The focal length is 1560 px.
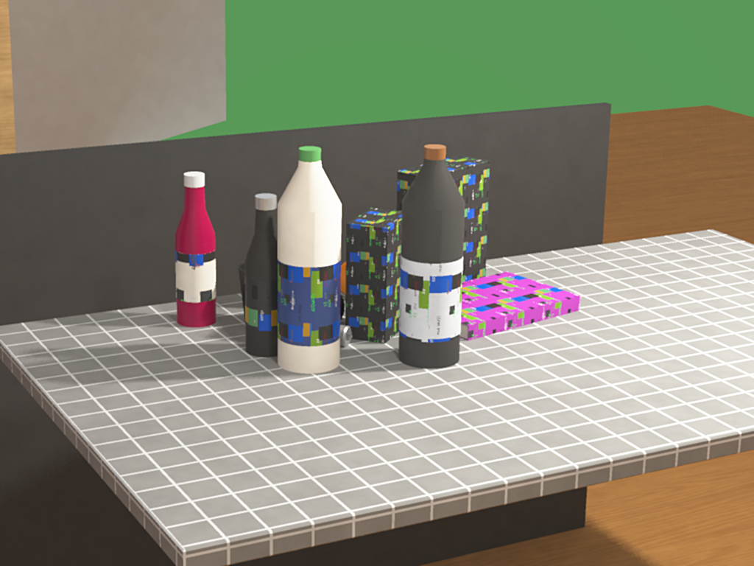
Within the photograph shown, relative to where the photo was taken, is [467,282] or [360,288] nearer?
[360,288]

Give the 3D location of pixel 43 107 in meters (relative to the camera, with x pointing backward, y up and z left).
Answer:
(-6.585, 0.739, 1.403)

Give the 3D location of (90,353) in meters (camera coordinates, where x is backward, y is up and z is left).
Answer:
(-2.250, -0.101, 0.412)

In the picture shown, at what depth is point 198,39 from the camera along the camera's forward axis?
7537 millimetres

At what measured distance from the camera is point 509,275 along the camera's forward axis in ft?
8.439

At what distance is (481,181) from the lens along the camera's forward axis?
8.344 ft

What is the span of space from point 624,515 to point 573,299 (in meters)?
1.242

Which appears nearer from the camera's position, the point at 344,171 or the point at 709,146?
the point at 344,171

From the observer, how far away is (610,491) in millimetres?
3694

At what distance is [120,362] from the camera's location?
2215 millimetres

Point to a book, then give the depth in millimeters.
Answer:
(509, 304), 2429 millimeters

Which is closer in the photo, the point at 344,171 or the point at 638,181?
the point at 344,171

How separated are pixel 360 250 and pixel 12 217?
733 mm

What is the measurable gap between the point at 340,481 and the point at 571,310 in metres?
0.744

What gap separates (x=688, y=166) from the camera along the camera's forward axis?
23.140 ft

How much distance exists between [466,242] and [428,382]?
0.442m

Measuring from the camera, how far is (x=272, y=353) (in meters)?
2.248

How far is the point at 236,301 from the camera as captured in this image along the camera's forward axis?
2497 mm
